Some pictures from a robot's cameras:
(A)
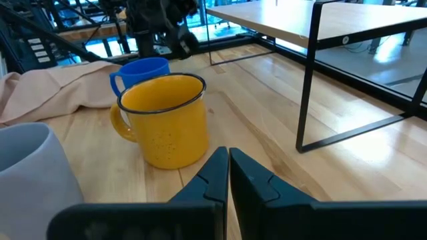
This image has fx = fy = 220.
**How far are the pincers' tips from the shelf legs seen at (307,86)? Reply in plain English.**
Straight-line range from the fingertips to the shelf legs seen at (307,86): 0.179 metres.

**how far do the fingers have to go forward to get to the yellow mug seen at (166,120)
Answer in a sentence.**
The remaining forward travel before the fingers are even with the yellow mug seen at (166,120) is 0.131 metres.

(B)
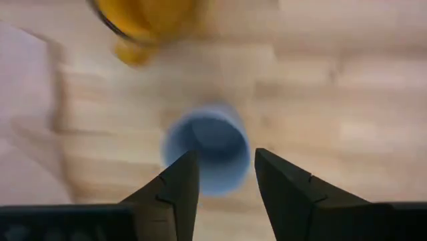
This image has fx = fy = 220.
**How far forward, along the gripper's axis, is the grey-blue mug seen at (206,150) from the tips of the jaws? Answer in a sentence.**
Measured along the approach axis, the fingertips are short of the grey-blue mug seen at (206,150) by 0.154 metres.

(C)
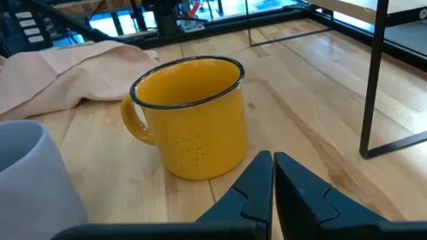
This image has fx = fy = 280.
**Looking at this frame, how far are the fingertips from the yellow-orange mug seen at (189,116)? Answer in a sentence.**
The gap between the jaw tips and the yellow-orange mug seen at (189,116) is about 0.149 metres.

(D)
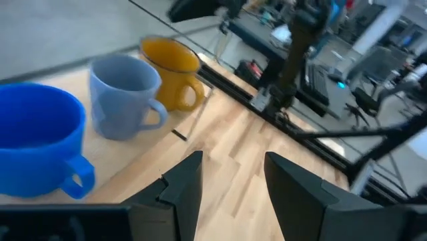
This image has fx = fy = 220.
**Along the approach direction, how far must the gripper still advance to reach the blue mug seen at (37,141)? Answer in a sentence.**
To be level with the blue mug seen at (37,141), the gripper must still advance 0.118 metres.

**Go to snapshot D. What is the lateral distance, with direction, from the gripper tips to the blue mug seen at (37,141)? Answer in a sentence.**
The sideways correction needed to align the end effector with the blue mug seen at (37,141) is 0.209 metres left.

